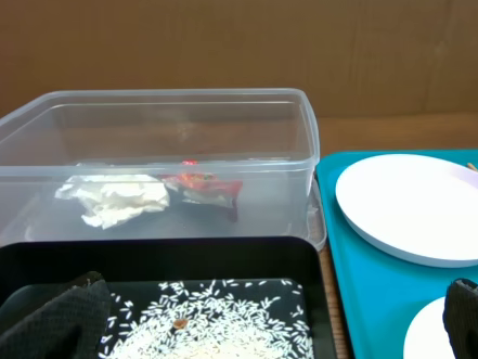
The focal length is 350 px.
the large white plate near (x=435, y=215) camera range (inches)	15
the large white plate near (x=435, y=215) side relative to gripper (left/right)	right
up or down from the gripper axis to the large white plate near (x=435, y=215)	down
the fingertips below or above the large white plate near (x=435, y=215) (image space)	below
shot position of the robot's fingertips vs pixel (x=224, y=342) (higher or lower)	higher
